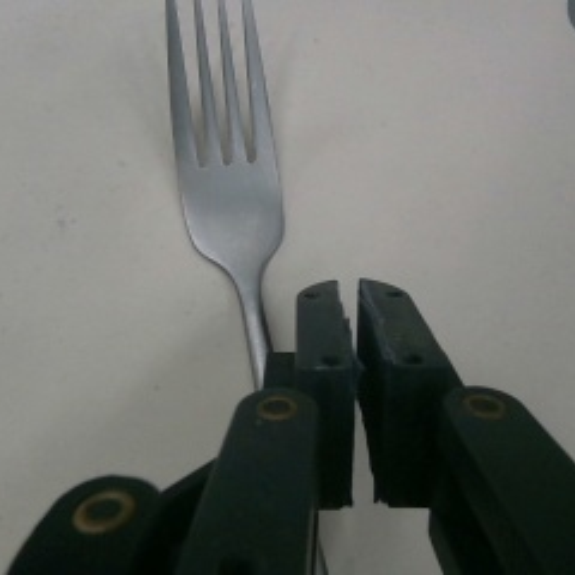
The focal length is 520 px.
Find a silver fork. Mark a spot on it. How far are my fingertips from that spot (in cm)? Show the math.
Where the fingertips would meet: at (350, 322), depth: about 11.4 cm
Silver fork: at (226, 173), depth: about 12.7 cm
Ahead = object depth - fingertip depth = 12.7 - 11.4 = 1.3 cm
Right of the fingertips: about -2.9 cm
Down from the fingertips: about -3.5 cm
Total distance = sqrt(ahead^2 + right^2 + down^2) = sqrt(1.3^2 + (-2.9)^2 + (-3.5)^2) = 4.7 cm
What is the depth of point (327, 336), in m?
0.08
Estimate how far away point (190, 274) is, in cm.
12.1
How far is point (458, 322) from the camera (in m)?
0.13
